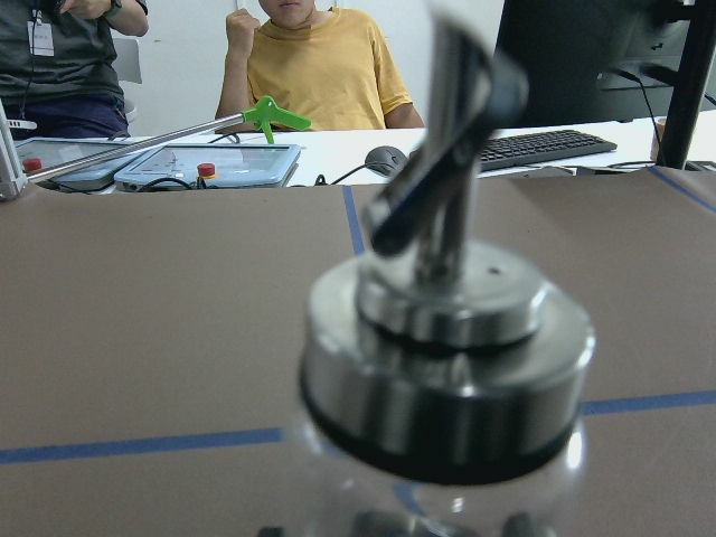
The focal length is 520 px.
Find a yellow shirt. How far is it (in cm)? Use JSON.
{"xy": [319, 73], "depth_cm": 143.7}
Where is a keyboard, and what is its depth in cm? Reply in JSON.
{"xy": [548, 148], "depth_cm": 108.9}
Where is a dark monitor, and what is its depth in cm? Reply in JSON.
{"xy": [581, 62], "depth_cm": 73.1}
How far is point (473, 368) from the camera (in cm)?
23.8
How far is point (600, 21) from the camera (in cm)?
70.6
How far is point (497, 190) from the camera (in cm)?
62.9
